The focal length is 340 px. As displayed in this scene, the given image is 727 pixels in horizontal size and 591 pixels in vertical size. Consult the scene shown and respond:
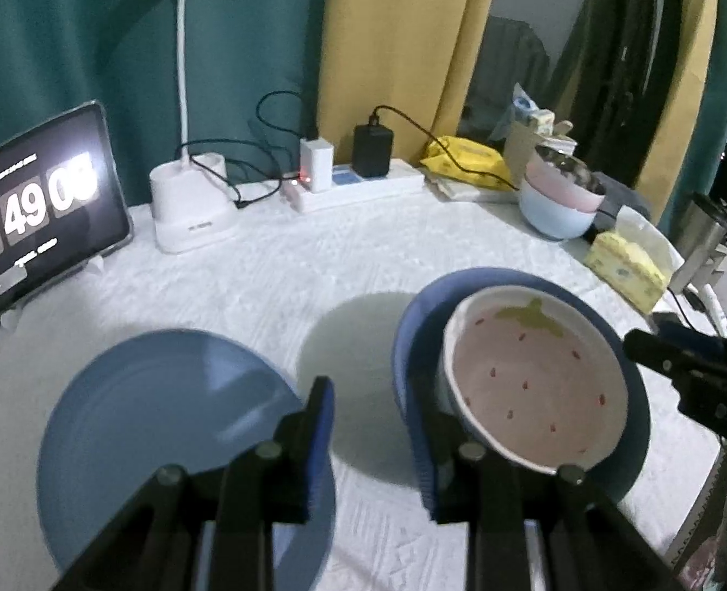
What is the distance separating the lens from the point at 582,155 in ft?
2.959

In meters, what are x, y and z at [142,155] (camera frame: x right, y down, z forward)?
(-0.281, -0.180, 0.329)

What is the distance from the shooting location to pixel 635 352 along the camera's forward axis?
14.0 centimetres

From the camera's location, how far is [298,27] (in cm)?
31.5

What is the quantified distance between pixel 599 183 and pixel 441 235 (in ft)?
0.839

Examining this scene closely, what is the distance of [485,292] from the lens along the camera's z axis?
0.192 metres

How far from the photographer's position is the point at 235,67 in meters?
0.306

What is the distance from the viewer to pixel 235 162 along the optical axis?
0.398 metres

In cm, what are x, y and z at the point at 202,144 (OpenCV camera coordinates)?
(-19.6, -18.5, 34.3)

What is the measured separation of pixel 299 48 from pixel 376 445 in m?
0.450

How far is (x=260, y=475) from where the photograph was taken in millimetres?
67

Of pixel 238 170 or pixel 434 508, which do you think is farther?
pixel 238 170

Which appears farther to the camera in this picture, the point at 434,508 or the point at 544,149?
the point at 544,149

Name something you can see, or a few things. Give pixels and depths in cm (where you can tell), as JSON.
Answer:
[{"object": "dark blue bowl", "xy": [413, 344], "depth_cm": 18.1}, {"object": "power strip", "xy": [357, 186], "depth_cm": 41.1}, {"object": "light blue plate", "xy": [163, 423], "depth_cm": 17.8}, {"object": "tissue box", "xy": [625, 265], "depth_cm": 32.4}, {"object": "desk lamp", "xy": [188, 203], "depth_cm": 32.8}, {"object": "tablet clock", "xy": [30, 209]}]

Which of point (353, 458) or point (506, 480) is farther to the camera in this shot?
point (353, 458)

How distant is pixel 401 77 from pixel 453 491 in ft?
1.501

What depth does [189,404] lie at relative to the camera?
18.8cm

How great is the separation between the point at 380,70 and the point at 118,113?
336 mm
